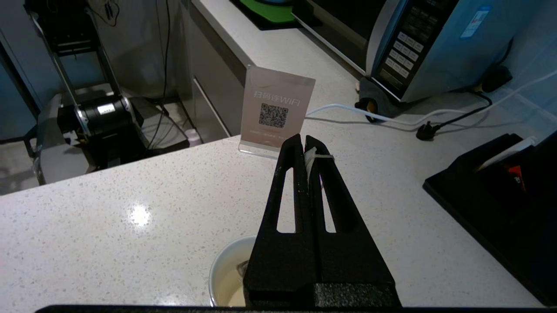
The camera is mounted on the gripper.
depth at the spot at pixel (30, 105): 1253 mm
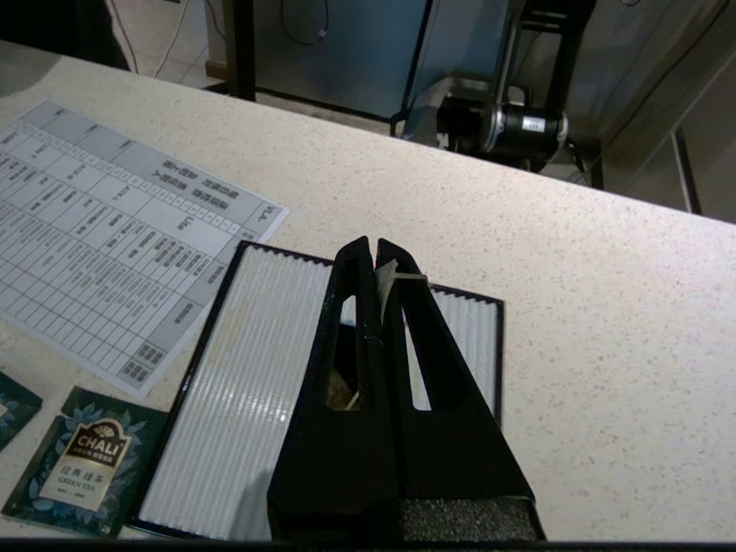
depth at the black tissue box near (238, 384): 199 mm
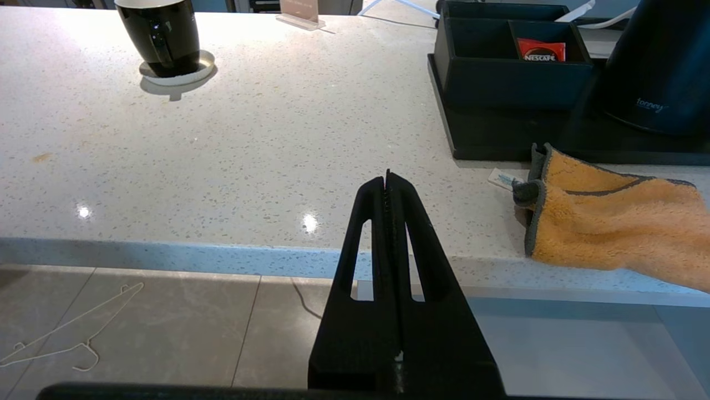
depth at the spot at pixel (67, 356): 1085 mm
